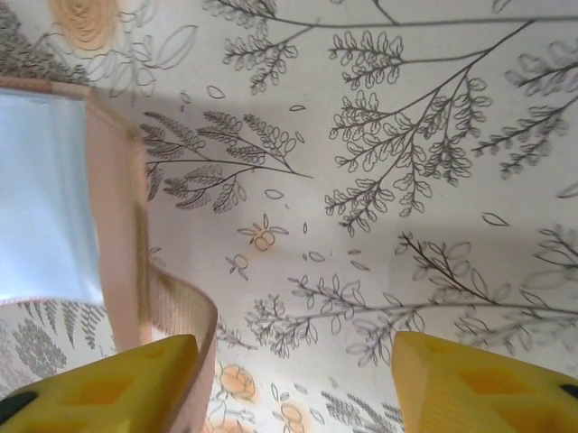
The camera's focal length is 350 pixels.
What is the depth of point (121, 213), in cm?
14.1
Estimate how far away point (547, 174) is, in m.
0.075
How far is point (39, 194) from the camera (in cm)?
14.5
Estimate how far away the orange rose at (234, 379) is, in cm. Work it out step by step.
True size ≈ 1.7 cm
Edge pixels: (223, 368), (252, 397)
Size in the image = √((252 - 223)² + (397 - 368)²) = 41 px
Depth = focal length · true size / size in the image = 350 · 1.7 / 41 = 14.5 cm
